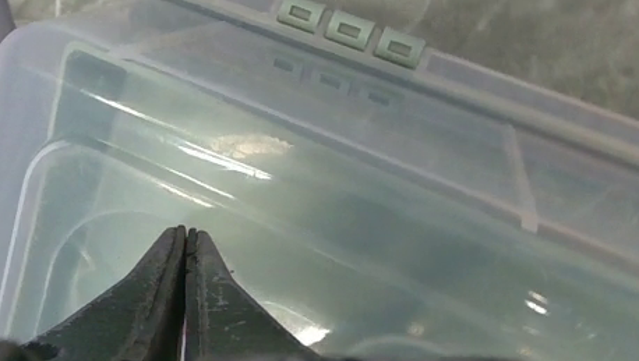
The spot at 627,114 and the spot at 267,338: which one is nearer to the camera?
spot at 267,338
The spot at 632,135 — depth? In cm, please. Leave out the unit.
33.4
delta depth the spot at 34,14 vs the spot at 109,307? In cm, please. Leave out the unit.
28.4
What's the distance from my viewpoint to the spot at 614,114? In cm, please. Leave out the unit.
33.2
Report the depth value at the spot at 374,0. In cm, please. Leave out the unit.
33.6
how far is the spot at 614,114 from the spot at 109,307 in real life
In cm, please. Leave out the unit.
30.5
